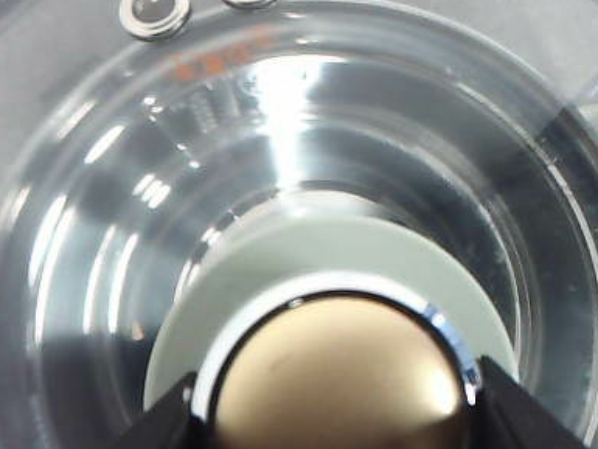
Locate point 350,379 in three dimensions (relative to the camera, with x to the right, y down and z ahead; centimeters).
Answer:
(0.8, 2.4, 10.8)

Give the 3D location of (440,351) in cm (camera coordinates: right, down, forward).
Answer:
(2.2, 2.0, 10.9)

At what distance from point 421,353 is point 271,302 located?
0.97 inches

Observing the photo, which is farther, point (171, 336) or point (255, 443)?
point (171, 336)

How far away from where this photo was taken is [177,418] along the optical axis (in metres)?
0.11

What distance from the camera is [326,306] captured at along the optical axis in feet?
0.36

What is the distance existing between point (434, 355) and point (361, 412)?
0.01 metres

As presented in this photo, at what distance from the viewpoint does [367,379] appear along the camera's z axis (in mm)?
108

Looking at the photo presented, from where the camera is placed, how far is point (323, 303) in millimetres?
109

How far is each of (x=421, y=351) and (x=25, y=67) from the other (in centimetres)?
12.6

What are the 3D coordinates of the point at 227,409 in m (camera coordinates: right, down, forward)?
(-0.011, 0.028, 0.107)

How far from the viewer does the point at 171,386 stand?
0.13 meters

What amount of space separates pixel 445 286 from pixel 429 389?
0.03 meters

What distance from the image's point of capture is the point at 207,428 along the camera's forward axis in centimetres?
10.8

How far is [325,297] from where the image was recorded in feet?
0.36

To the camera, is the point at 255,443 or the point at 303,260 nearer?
the point at 255,443

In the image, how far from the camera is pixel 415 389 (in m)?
0.11

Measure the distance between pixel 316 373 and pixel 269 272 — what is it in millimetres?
29

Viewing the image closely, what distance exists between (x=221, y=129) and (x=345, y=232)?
3.11 inches

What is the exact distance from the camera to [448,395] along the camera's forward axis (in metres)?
0.11
